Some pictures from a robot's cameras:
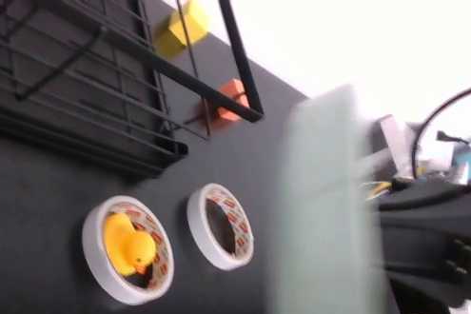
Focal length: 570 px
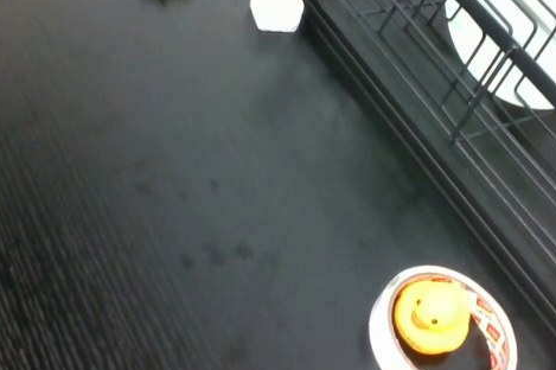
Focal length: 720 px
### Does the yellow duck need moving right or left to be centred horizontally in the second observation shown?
left

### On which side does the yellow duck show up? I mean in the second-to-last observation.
left

